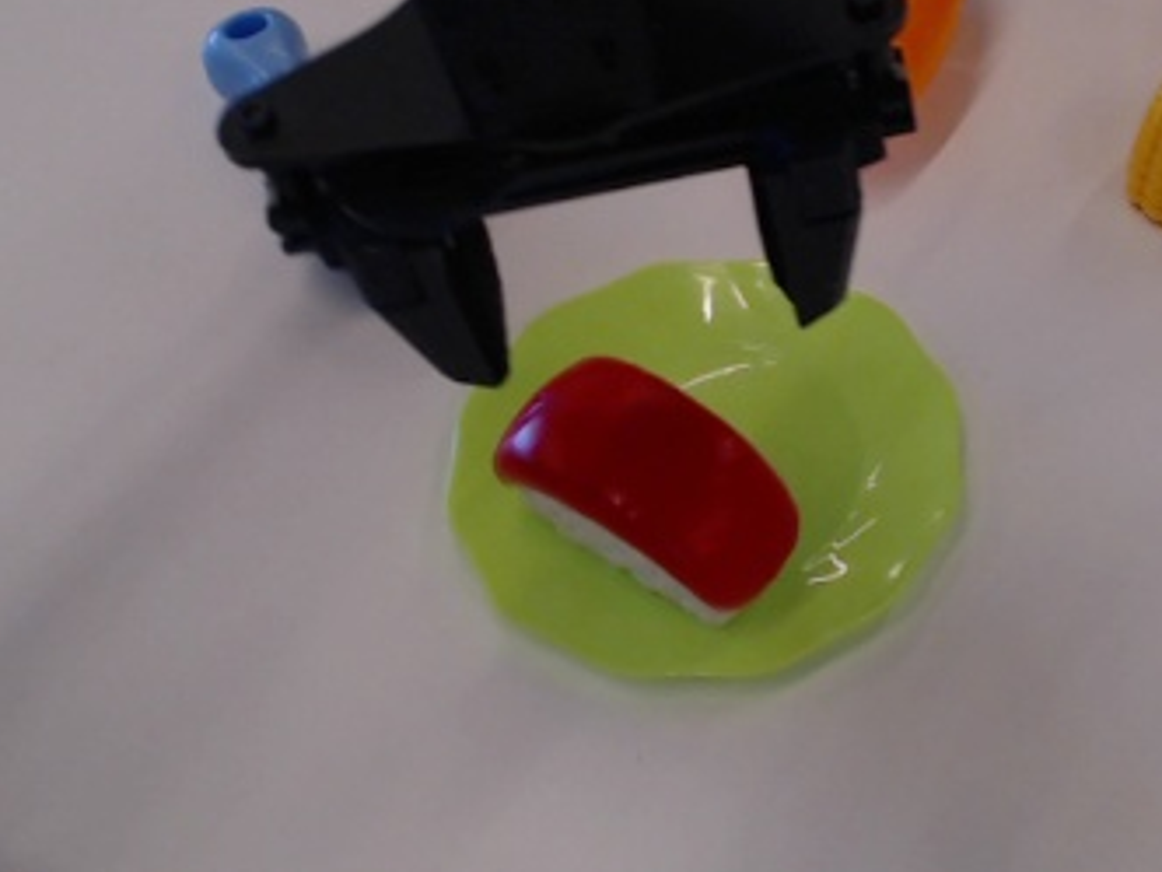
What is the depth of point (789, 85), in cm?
32.3
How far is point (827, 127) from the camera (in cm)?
32.2
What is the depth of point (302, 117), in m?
0.314
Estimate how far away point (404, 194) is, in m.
0.327
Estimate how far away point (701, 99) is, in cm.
31.0
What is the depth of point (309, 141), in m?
0.311
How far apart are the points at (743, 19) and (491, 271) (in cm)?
8.2
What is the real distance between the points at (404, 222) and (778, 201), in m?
0.057
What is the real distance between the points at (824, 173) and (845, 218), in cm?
1.4
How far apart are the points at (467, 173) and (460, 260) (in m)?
0.022
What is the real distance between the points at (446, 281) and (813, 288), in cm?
6.0
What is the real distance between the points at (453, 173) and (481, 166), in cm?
0.4
